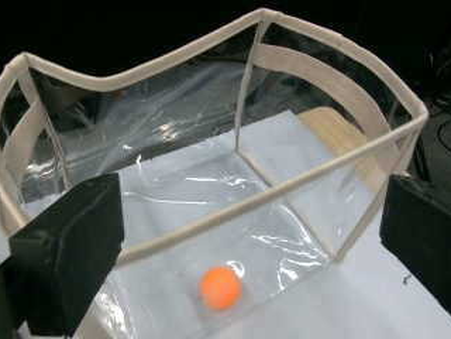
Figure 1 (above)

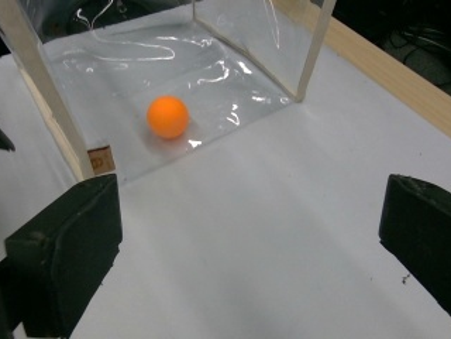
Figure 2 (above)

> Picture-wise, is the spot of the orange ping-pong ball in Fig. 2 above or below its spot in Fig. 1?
above
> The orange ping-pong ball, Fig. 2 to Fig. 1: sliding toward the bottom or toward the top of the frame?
toward the bottom
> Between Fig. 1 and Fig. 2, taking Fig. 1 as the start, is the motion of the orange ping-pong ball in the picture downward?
no
